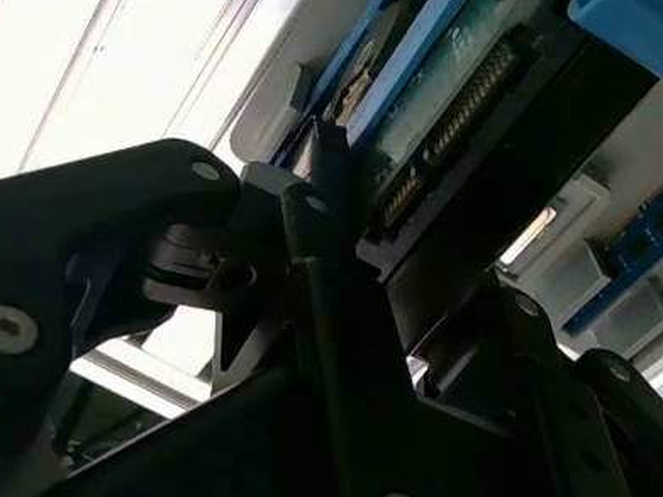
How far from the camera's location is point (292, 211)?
110 millimetres

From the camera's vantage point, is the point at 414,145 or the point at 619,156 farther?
the point at 619,156

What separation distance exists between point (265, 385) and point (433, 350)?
53 millimetres

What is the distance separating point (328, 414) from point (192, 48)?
0.212 m

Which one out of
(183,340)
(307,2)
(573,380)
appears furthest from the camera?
(183,340)

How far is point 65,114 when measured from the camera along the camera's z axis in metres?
0.275

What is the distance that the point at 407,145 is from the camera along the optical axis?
4.69 inches

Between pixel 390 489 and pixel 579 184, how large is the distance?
0.216 meters

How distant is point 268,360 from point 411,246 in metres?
0.033

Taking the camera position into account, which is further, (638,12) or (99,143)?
(99,143)

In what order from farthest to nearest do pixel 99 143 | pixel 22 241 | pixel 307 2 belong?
pixel 99 143 → pixel 307 2 → pixel 22 241

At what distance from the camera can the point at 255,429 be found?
0.247 feet

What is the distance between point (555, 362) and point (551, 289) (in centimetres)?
19.1

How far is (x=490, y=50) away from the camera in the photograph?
0.347 feet

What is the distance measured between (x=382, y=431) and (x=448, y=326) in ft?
0.181

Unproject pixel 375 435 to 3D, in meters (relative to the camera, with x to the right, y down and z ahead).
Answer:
(0.005, 0.020, 0.073)

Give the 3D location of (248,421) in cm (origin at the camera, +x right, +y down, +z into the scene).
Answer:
(-0.9, 1.9, 7.6)

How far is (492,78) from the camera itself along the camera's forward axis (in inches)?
4.02

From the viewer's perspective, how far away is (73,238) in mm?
84

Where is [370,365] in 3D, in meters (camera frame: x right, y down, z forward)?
(0.005, 0.014, 0.083)

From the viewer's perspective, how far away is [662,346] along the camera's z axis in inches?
11.32

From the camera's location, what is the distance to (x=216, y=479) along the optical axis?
68 mm

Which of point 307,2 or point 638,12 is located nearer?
point 638,12
